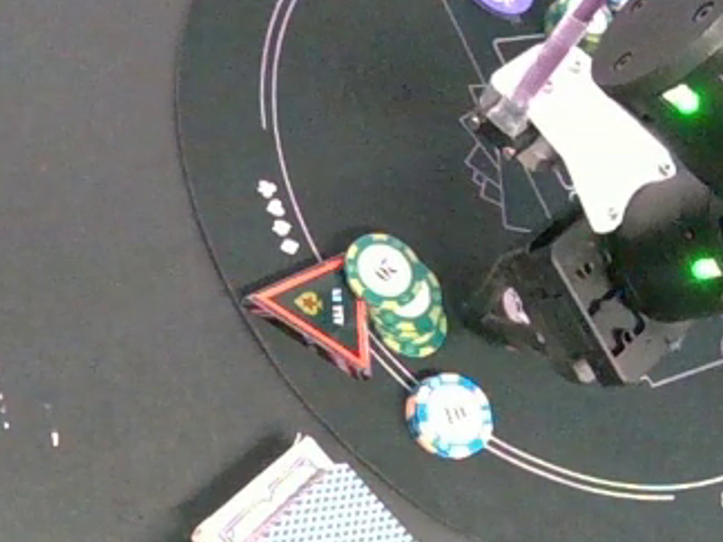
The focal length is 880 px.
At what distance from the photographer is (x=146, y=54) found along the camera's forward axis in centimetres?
45.1

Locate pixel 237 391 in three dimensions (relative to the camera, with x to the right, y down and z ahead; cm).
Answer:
(-5.6, 5.5, 39.2)

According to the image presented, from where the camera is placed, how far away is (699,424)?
0.489 m

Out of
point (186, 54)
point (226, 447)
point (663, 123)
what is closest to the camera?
point (663, 123)

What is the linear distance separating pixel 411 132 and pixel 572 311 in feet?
0.575

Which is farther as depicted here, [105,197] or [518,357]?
[518,357]

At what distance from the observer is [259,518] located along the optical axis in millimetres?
349

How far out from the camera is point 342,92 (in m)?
0.489

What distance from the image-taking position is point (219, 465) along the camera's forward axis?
1.227 ft

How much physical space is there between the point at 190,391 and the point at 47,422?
2.52 inches

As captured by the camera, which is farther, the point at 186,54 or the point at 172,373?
the point at 186,54

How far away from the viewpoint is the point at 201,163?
1.422 feet

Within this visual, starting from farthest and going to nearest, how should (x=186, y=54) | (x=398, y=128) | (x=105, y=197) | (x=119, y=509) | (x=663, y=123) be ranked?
(x=398, y=128)
(x=186, y=54)
(x=105, y=197)
(x=119, y=509)
(x=663, y=123)

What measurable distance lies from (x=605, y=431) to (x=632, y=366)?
0.114 meters

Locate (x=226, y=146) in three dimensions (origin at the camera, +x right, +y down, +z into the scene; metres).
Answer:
(-0.069, -0.063, 0.444)

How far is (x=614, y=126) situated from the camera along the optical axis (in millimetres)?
366

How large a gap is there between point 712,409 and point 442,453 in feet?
0.572

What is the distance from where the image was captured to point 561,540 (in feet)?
1.388

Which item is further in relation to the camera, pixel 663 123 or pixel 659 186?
pixel 659 186

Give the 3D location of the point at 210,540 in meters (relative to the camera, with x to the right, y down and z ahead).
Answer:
(-0.062, 0.111, 0.348)

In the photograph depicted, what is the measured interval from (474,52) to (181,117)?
0.636 feet

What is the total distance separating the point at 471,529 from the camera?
1.335ft

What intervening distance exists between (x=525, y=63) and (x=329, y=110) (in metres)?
0.135
